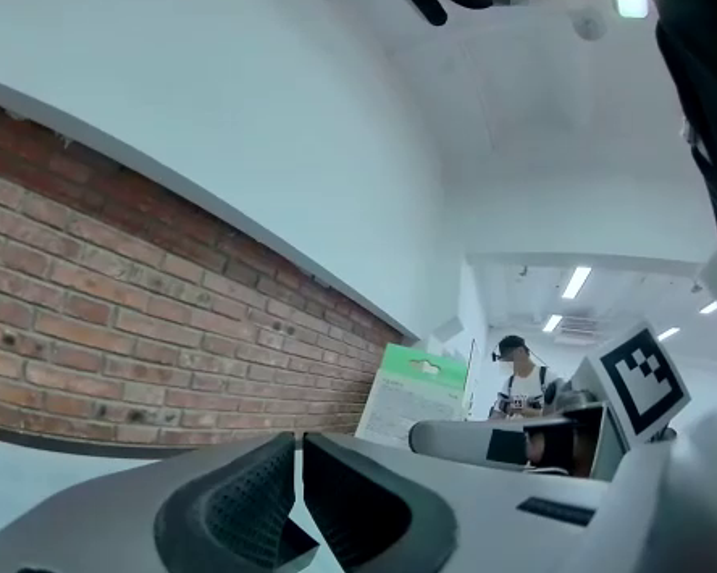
[request] Locate a carton and estimate the distance from the camera (metres).
[reply] [423, 388], 0.19m
[request] Could you estimate how far the spot at pixel [485, 402] is from the camera in metres? No need to be exact. Leave out the unit.
[reply] 4.52
[request] Distance of the spot at pixel [343, 194] from the lens in metres? No need to be exact. Leave out the unit.
[reply] 0.89
